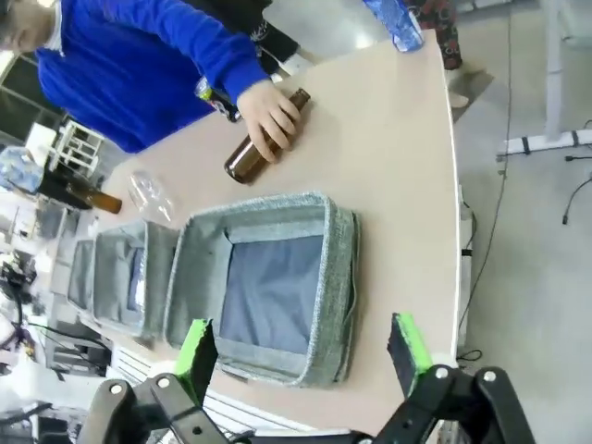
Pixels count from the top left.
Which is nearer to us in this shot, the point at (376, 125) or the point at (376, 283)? The point at (376, 283).
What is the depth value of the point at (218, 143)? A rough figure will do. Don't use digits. Seventy centimetres.
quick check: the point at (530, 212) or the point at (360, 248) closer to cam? The point at (360, 248).
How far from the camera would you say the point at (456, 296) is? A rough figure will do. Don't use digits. Thirty-two centimetres.
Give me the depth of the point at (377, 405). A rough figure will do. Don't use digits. Thirty-three centimetres.
